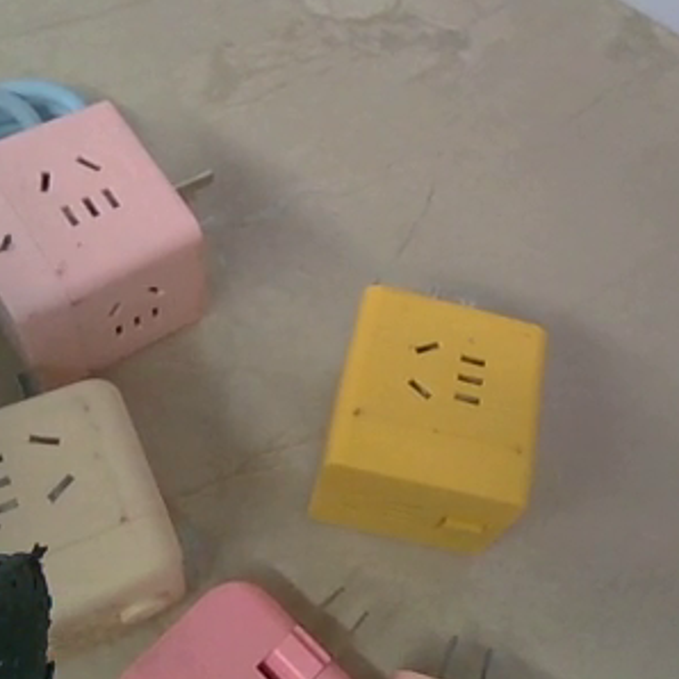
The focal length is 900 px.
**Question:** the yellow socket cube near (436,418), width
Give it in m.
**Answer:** The yellow socket cube near (436,418) is roughly 0.057 metres across.

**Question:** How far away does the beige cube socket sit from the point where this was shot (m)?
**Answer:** The distance from the camera to the beige cube socket is 0.225 metres.

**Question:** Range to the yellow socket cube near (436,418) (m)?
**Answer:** By my estimate, the yellow socket cube near (436,418) is 0.255 metres from the camera.

